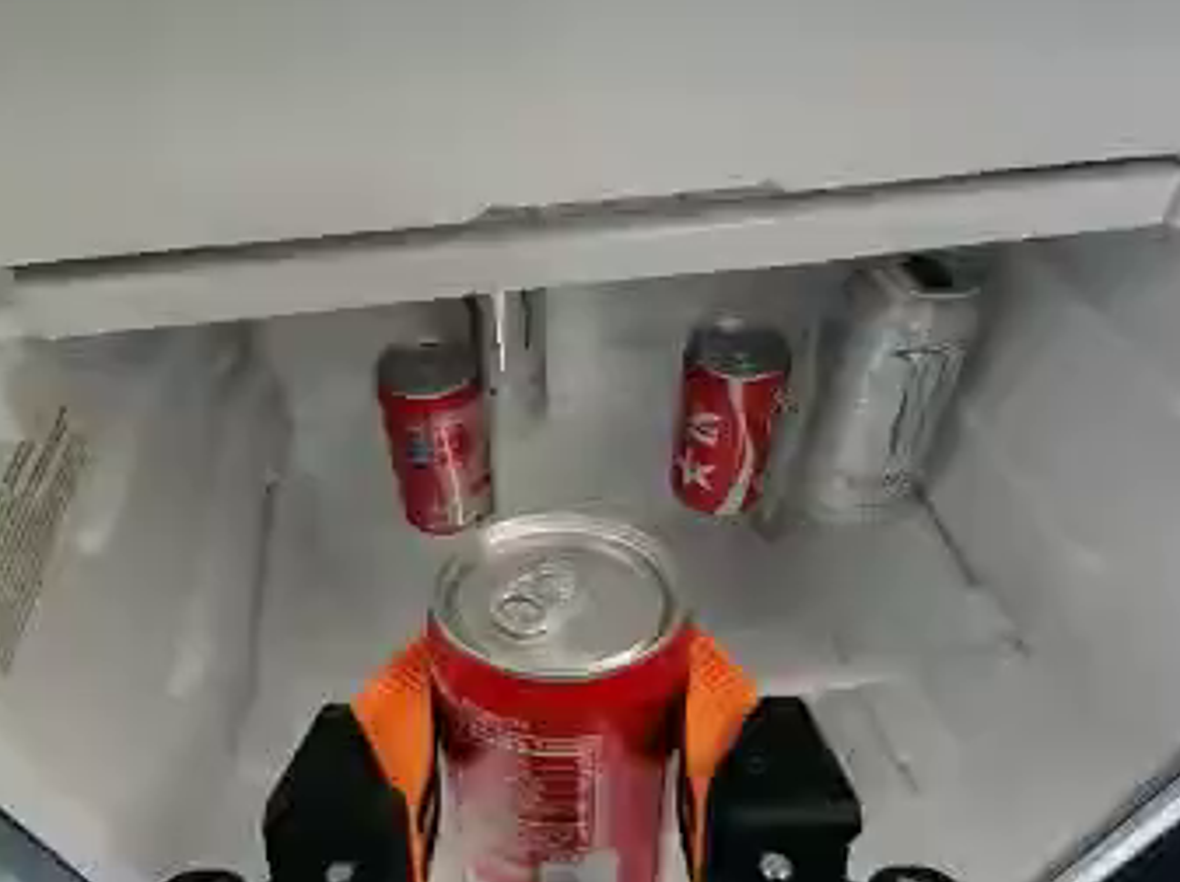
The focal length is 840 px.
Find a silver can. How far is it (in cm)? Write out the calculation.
Position in the image: (905, 323)
Opposite edges: (816, 366), (944, 412)
Size in the image = sqrt((944 - 816)^2 + (412 - 366)^2) = 136 px
Physical size: about 6.8 cm
Depth = focal length * physical size / size in the image = 840 * 6.8 / 136 = 42.0 cm
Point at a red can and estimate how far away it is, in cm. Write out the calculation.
Position in the image: (428, 383)
Opposite edges: (388, 445), (485, 426)
Size in the image = sqrt((485 - 388)^2 + (445 - 426)^2) = 99 px
Physical size: about 5.0 cm
Depth = focal length * physical size / size in the image = 840 * 5.0 / 99 = 42.4 cm
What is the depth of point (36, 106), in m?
0.178
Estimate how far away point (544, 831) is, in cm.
19.1
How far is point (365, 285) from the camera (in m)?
0.226
